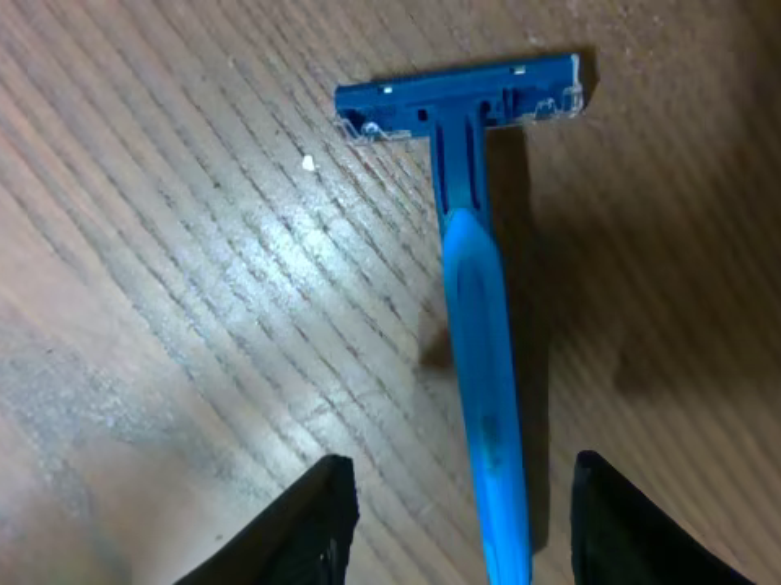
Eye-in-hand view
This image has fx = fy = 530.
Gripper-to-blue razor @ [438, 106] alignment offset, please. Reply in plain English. 0.1 cm left and 6.1 cm up.
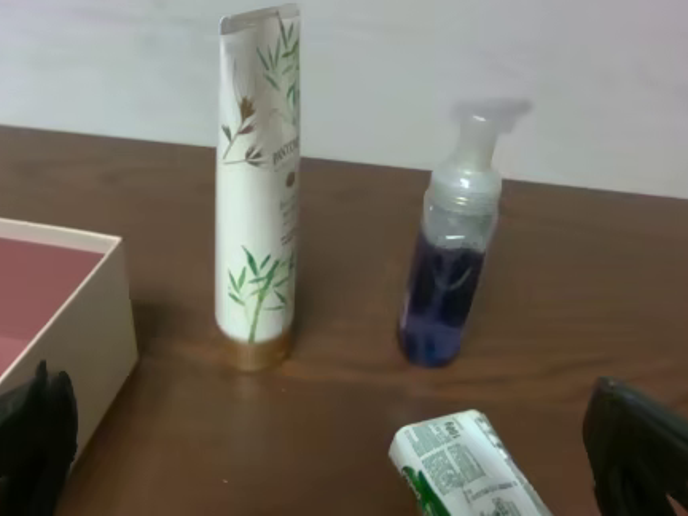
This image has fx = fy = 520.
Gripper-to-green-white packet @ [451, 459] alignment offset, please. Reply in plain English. 5.9 cm right and 13.4 cm down.
